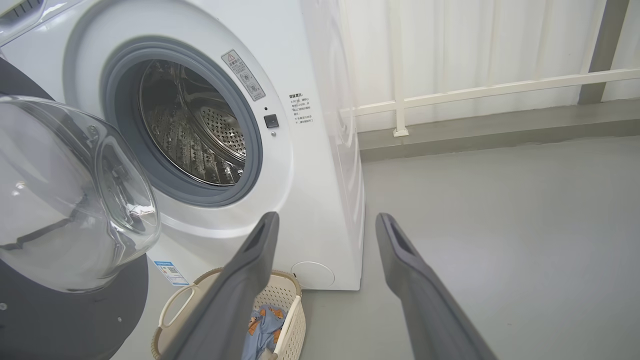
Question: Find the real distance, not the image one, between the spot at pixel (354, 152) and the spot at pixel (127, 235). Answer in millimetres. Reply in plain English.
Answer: Going straight from the spot at pixel (354, 152) to the spot at pixel (127, 235) covers 515 mm.

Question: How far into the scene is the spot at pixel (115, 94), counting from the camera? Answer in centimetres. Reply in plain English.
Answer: The depth of the spot at pixel (115, 94) is 44.0 cm.

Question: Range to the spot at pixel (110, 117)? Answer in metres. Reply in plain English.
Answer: From the viewpoint of this photo, the spot at pixel (110, 117) is 0.462 m away.

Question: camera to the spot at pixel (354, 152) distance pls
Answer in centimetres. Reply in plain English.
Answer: The distance between the lens and the spot at pixel (354, 152) is 66.6 cm.

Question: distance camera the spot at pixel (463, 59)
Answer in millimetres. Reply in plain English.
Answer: The spot at pixel (463, 59) lies at roughly 1018 mm from the camera.

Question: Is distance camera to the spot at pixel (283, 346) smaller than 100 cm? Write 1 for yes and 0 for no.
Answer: 1

